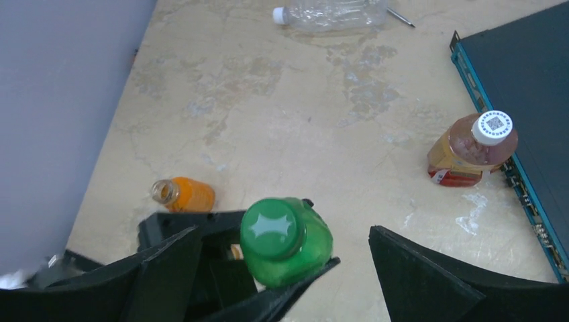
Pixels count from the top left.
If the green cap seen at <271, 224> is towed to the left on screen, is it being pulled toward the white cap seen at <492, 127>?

no

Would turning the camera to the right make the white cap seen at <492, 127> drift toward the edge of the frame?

no

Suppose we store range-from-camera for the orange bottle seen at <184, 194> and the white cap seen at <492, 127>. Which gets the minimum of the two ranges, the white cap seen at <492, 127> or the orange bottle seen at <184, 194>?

the white cap

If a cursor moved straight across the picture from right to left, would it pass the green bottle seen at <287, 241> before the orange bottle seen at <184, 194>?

yes

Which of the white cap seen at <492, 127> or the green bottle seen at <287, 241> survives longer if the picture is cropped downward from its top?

the green bottle

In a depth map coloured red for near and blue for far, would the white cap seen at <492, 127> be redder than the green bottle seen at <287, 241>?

no

